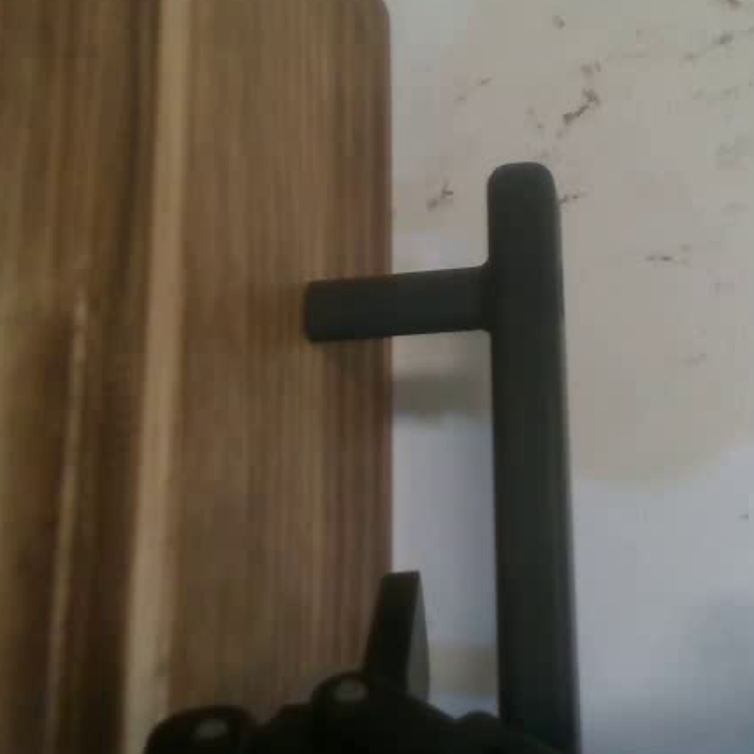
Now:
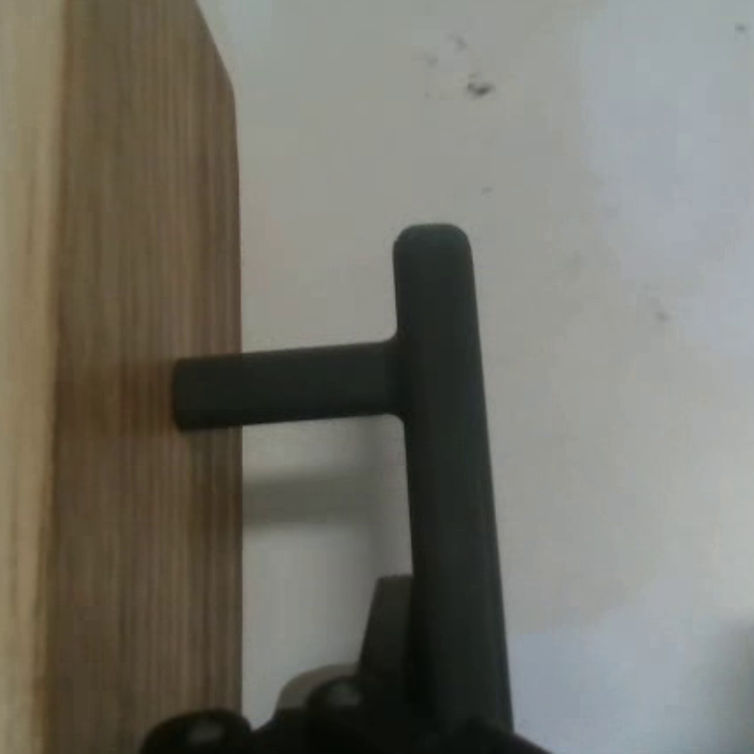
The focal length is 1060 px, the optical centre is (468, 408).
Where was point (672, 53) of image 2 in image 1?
out of view
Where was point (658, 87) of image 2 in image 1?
out of view
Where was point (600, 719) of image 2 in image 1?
out of view
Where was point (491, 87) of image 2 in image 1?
out of view
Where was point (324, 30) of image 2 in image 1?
out of view
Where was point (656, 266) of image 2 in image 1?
out of view
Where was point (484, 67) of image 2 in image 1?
out of view
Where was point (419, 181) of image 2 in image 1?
out of view
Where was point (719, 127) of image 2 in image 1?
out of view
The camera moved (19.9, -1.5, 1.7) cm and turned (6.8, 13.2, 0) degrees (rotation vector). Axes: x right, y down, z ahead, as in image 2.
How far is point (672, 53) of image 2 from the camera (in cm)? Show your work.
Match in image 1: out of view, so can't triangulate
Depth by eye ≈ 27.8 cm
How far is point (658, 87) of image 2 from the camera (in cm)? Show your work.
Match in image 1: out of view, so can't triangulate
Depth by eye ≈ 27.5 cm
